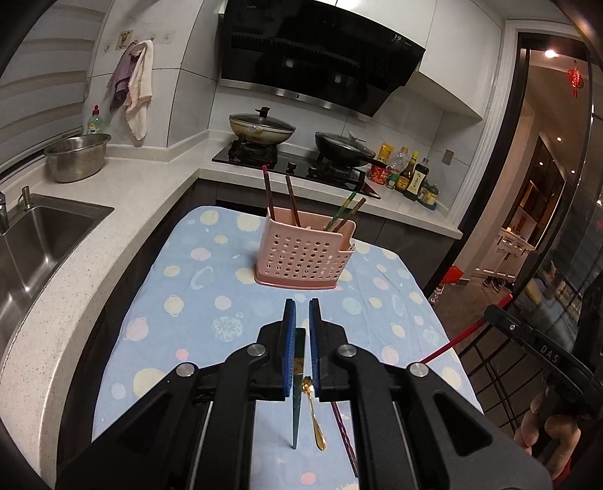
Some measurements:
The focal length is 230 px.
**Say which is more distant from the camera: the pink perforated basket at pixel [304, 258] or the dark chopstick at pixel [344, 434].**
The pink perforated basket

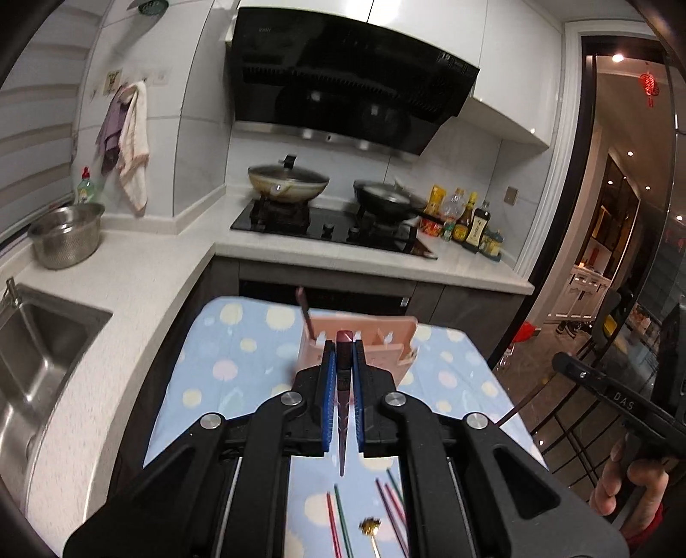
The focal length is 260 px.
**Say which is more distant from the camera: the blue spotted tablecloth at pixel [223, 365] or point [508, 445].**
The blue spotted tablecloth at pixel [223, 365]

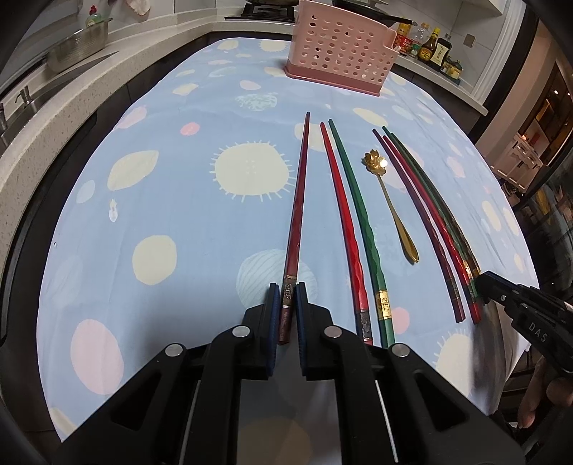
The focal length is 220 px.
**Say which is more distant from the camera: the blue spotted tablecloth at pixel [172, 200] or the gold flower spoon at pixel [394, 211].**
The gold flower spoon

